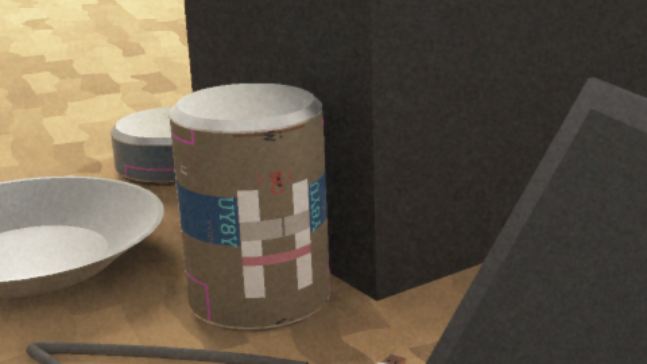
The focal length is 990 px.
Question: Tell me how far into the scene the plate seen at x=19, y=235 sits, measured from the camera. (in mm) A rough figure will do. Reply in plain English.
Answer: The depth is 617 millimeters.

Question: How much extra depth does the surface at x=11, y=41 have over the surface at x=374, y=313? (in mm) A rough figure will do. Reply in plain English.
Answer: Looks like 655 millimeters.

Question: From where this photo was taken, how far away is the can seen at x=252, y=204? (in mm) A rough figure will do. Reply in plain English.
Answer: 470 millimeters.

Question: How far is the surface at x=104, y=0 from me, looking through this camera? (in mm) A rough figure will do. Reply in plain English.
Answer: About 1400 millimeters.

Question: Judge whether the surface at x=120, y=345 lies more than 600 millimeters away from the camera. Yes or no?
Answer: No

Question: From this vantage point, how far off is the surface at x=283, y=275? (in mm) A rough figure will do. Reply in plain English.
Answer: 486 millimeters, roughly.

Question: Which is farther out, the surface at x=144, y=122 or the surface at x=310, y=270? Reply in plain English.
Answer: Probably the surface at x=144, y=122.

